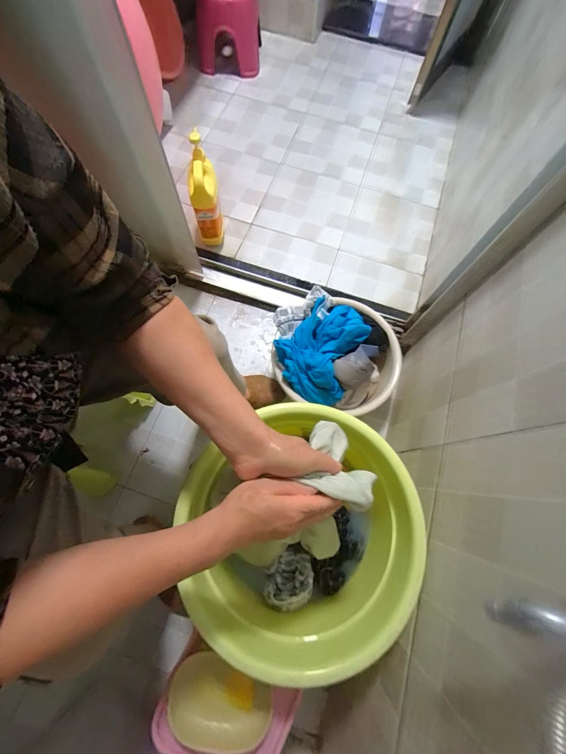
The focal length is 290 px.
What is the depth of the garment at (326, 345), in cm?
70.7
